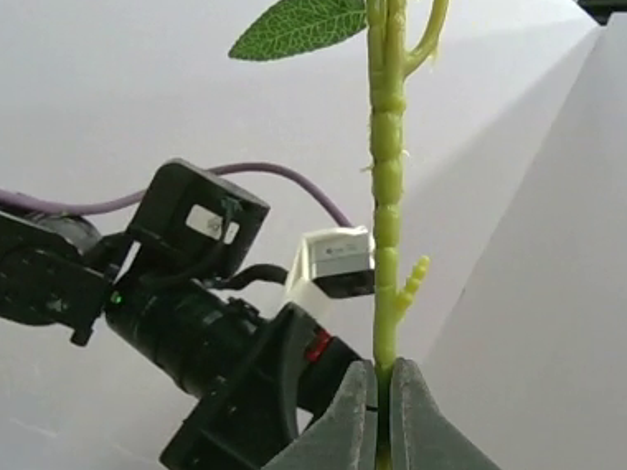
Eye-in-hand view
**Question:** distance from camera to the spot at pixel [322, 385] (meters)?
**Answer:** Somewhere near 0.408m.

**Question:** distance from camera to the spot at pixel [177, 269] (meters)?
**Answer:** Somewhere near 0.399m.

**Question:** distance from camera to the spot at pixel [591, 325] (meters)?
**Answer:** Somewhere near 0.749m.

**Question:** distance from camera to the spot at pixel [596, 35] (meters)?
**Answer:** Somewhere near 0.951m.

